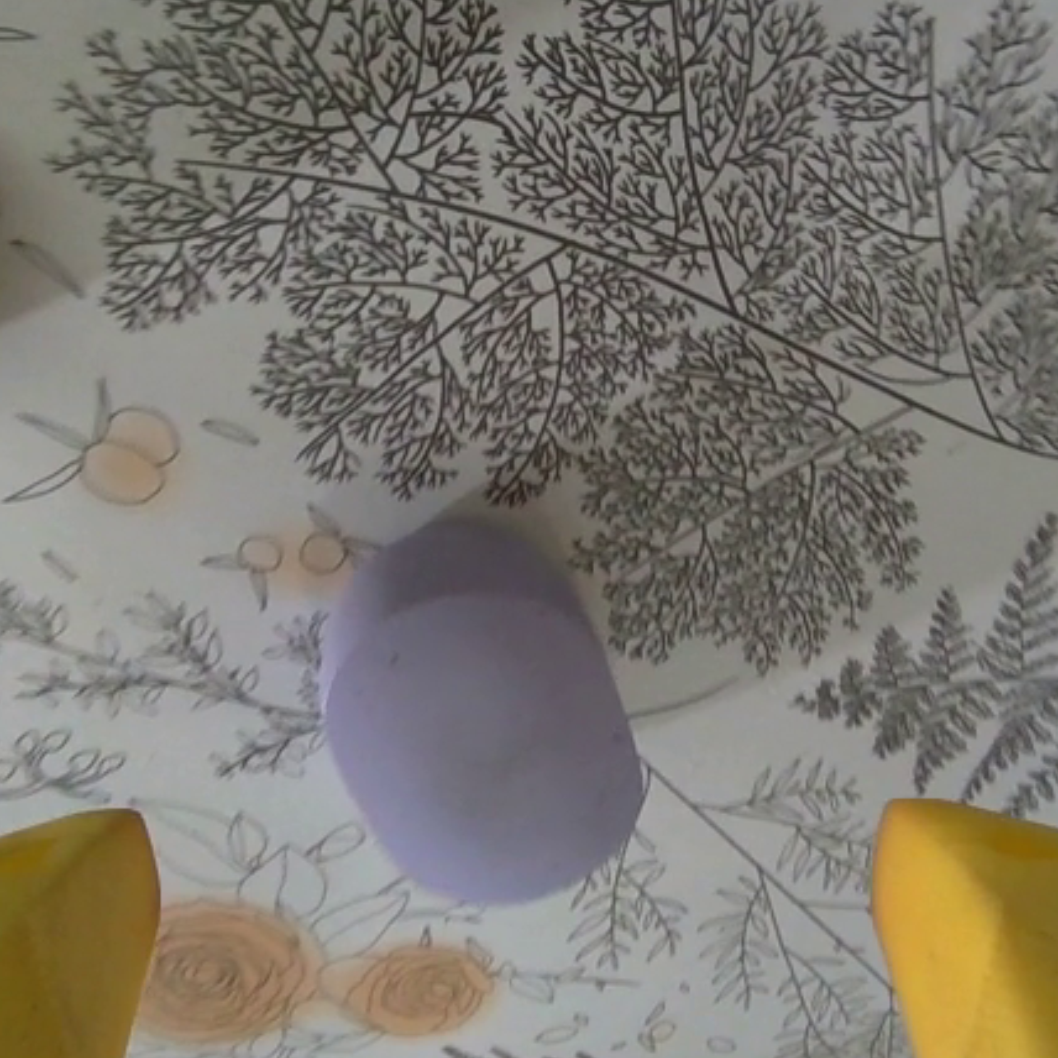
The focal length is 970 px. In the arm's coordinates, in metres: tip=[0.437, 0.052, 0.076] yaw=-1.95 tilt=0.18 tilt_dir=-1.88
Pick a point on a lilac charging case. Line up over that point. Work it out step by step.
Lilac charging case: at (478, 723)
Spot straight below the gripper: (464, 650)
Offset right in the image ≈ 0.001 m
Offset up in the image ≈ -0.011 m
Image right, in the arm's axes = (cos(yaw), sin(yaw)) = (cos(-1.95), sin(-1.95)) = (-0.370, -0.929)
Image up, in the arm's axes = (-sin(yaw), cos(yaw)) = (0.929, -0.370)
Move = offset right × image right + offset up × image up = 0.001 × (-0.370, -0.929) + (-0.011) × (0.929, -0.370) = (-0.011, 0.003) m
New position = tip + move = (0.437, 0.052) + (-0.011, 0.003) = (0.426, 0.055) m
Length of the move = √((-0.011)² + 0.003²) = 0.011 m
Already lined up (within 0.02 m)? 0.011 < 0.02, so yes
